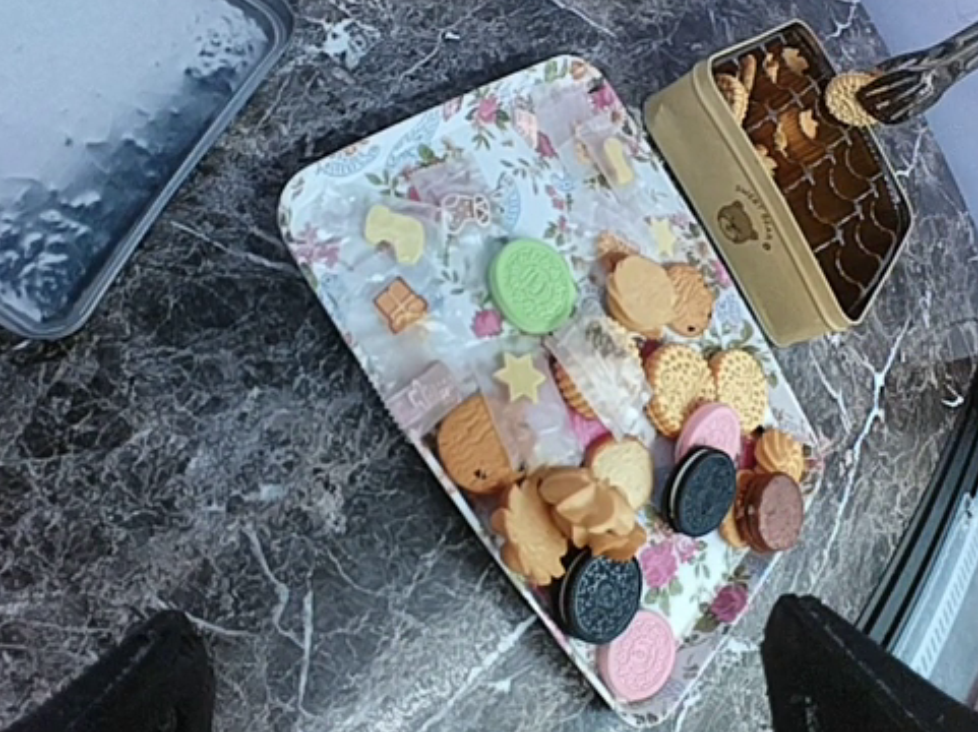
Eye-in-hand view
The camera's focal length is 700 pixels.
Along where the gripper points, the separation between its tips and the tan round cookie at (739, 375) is 10 in.
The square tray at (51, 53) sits 11 in from the gripper's fingertips.
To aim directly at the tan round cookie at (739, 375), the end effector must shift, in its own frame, down.
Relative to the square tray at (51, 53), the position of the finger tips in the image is lower.
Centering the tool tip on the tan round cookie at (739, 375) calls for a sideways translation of 6 in to the right.
